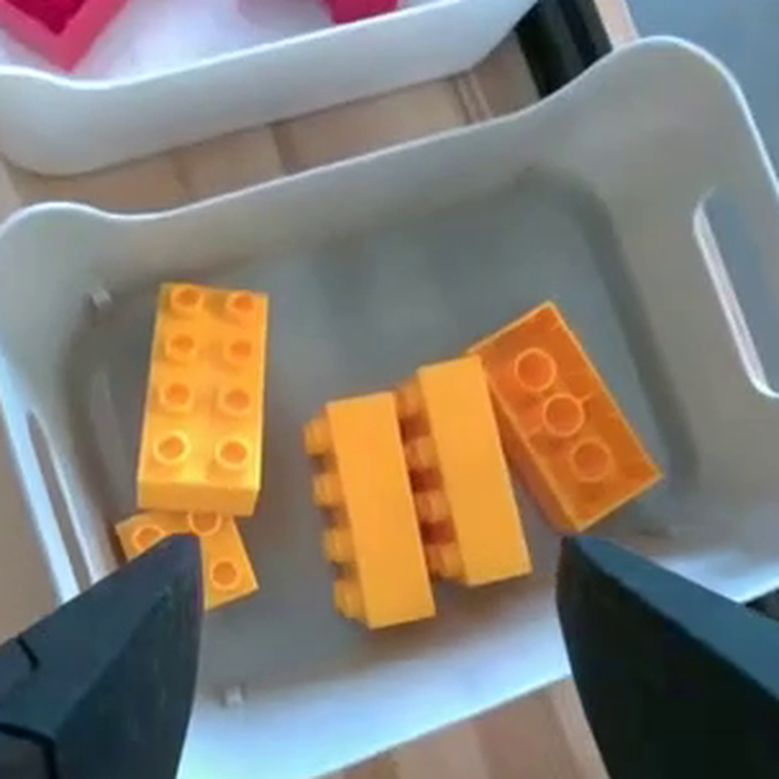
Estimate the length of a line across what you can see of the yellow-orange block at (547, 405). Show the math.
Physical size ≈ 6.4 cm
Endpoints: (501, 331), (613, 509)
Size in the image = √((613 - 501)² + (509 - 331)²) = 210 px
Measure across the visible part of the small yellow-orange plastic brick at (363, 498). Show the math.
Physical size ≈ 6.3 cm
Endpoints: (345, 401), (388, 623)
Size in the image = √((388 - 345)² + (623 - 401)²) = 226 px
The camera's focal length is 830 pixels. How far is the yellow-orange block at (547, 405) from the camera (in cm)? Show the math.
Distance = focal length × physical size / size in the image = 830 × 6.4 / 210 = 25.3 cm
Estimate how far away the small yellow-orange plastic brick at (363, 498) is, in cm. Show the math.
Distance = focal length × physical size / size in the image = 830 × 6.3 / 226 = 23.1 cm
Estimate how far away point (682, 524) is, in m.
0.270
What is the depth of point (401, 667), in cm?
26.0
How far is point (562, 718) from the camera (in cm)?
26.9
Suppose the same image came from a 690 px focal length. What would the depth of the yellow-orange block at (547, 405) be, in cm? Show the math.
Distance = focal length × physical size / size in the image = 690 × 6.4 / 210 = 21.0 cm
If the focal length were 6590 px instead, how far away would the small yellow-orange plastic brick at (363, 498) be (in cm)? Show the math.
Distance = focal length × physical size / size in the image = 6590 × 6.3 / 226 = 183.7 cm
